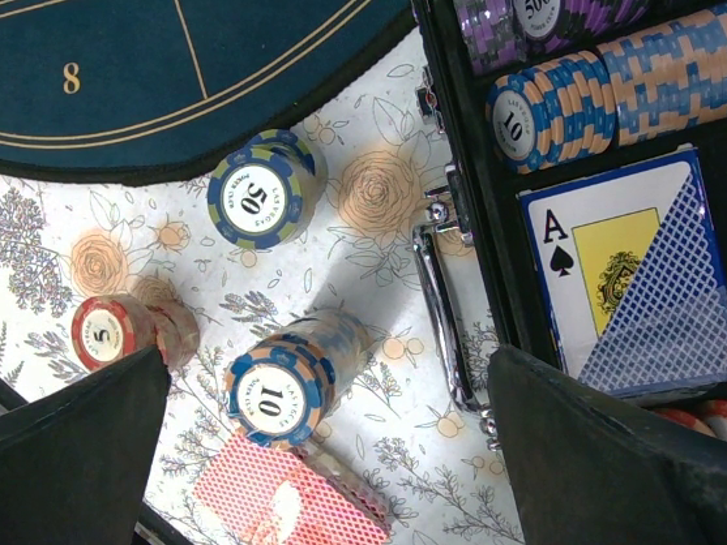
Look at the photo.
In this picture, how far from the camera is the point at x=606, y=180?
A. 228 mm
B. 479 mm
A
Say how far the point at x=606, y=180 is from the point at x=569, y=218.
19 mm
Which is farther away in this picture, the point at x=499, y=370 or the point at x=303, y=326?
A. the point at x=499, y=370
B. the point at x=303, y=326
B
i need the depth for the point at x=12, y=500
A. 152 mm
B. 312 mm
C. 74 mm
C
